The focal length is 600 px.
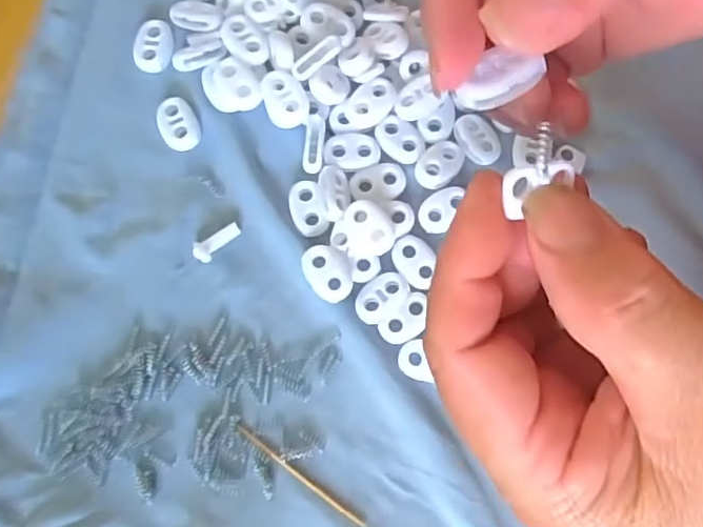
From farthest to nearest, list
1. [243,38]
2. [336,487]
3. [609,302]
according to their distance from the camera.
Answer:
[243,38]
[336,487]
[609,302]

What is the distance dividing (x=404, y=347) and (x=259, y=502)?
0.076 m

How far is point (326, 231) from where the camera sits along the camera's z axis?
232 millimetres

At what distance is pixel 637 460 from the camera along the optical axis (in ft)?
0.394

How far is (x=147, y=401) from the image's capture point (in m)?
0.227

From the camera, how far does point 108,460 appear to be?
22.3 centimetres

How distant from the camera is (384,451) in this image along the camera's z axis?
222 millimetres

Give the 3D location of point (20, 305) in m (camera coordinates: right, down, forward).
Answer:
(-0.125, 0.016, 0.234)

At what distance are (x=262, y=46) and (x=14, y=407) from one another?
16.7 centimetres

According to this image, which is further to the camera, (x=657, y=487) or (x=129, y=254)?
(x=129, y=254)

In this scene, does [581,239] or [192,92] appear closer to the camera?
[581,239]

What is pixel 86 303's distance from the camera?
23.5 cm

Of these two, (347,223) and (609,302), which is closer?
(609,302)

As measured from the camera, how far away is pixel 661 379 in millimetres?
116

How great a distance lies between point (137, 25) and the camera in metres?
0.257

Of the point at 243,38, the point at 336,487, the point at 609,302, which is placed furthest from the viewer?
the point at 243,38

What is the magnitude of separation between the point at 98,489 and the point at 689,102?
269 millimetres

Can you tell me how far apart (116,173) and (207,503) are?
13.3cm

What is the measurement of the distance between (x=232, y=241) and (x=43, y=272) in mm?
73

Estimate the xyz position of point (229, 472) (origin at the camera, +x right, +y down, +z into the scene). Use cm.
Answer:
(-4.4, 7.6, 22.1)

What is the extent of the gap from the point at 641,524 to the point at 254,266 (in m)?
0.160

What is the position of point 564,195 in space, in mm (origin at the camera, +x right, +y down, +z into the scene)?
(48, -15, 131)

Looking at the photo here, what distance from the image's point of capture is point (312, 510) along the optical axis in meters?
0.216
